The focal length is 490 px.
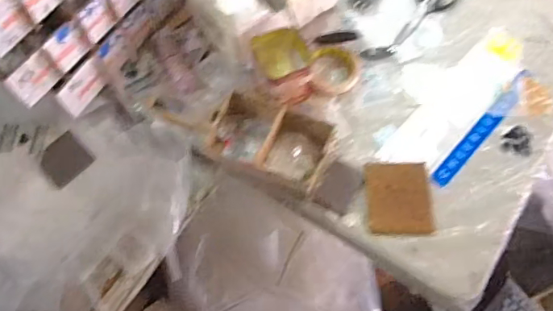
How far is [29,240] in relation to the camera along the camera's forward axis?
0.792 meters

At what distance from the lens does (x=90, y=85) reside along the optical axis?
0.814 m

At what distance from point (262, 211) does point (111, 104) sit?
0.425 metres

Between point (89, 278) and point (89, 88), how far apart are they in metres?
0.308

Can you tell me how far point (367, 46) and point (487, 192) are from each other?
12.66 inches

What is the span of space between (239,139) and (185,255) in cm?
47.0

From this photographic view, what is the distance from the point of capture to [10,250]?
2.576 feet

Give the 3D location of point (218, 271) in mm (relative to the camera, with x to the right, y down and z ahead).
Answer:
(-131, 259, 1107)

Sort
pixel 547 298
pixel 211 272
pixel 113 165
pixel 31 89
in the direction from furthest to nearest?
pixel 547 298 → pixel 211 272 → pixel 113 165 → pixel 31 89

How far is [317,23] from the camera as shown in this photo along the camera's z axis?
89.6 cm

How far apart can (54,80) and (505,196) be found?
708mm

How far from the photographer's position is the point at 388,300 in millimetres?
1338

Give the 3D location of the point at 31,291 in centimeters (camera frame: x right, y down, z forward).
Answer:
(-38.4, 21.3, 77.4)

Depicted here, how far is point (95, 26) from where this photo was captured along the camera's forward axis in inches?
29.84

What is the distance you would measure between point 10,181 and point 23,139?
2.97 inches

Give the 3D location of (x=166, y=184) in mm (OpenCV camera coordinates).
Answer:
(-178, 46, 796)

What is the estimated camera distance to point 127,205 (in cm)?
79.7

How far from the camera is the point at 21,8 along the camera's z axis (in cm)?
65.7

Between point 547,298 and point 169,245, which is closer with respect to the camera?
point 169,245

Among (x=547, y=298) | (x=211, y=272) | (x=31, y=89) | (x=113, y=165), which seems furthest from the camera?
(x=547, y=298)

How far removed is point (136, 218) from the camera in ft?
2.603

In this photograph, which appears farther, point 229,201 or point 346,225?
point 229,201
